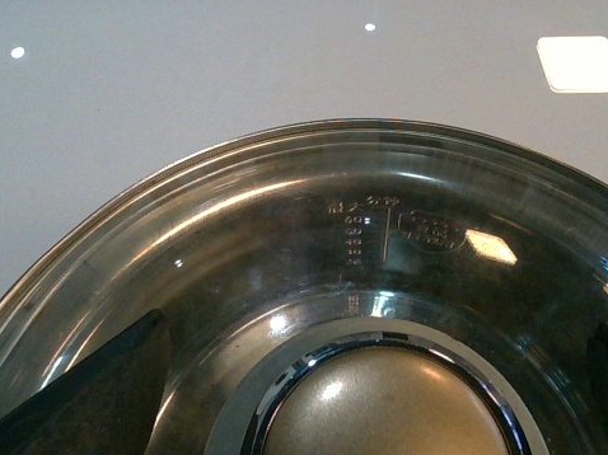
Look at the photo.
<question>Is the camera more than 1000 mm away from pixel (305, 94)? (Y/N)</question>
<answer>N</answer>
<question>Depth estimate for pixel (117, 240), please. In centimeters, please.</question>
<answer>I'd say 16.8 cm.</answer>
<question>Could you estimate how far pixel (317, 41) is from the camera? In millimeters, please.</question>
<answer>Roughly 449 mm from the viewpoint.</answer>
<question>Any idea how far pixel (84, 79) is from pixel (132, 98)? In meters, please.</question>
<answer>0.054 m</answer>
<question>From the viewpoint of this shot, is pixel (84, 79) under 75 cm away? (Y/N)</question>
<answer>Y</answer>
